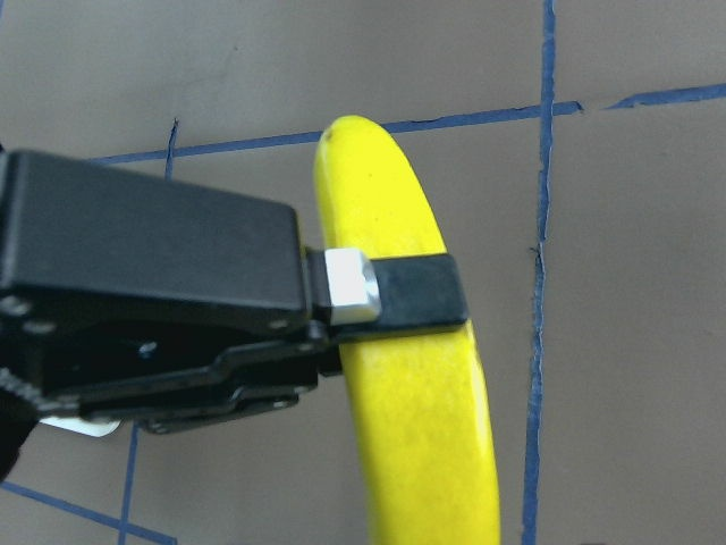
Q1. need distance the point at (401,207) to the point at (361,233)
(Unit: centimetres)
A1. 1.5

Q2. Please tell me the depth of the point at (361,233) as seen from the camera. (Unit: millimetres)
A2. 145

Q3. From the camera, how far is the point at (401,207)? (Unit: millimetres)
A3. 150

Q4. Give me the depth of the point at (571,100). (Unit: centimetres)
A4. 39.9

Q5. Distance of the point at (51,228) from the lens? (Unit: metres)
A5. 0.094

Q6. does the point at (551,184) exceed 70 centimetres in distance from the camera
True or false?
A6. false

